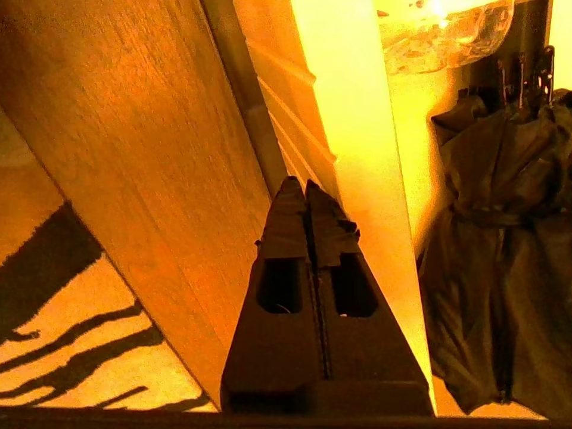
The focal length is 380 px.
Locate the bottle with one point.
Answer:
(444, 36)

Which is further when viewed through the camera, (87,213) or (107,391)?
(107,391)

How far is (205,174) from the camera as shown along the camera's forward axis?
0.534m

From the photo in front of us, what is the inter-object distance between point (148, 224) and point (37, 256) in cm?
15.8

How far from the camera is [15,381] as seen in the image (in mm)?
596

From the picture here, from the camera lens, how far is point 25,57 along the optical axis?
1.391 feet

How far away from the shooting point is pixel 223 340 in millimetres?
678

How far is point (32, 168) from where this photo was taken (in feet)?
1.556

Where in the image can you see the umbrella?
(528,238)

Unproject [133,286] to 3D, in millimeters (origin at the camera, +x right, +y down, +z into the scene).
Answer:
(-235, 111, 584)

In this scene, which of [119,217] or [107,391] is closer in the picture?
[119,217]

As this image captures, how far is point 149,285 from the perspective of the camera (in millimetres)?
592

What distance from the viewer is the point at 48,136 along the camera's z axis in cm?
46.5

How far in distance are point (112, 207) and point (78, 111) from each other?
0.133 meters

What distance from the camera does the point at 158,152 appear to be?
505 millimetres

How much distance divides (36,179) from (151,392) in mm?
421

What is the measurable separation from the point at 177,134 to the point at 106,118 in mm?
88

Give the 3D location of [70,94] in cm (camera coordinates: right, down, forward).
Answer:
(-25.8, -14.4, 45.1)
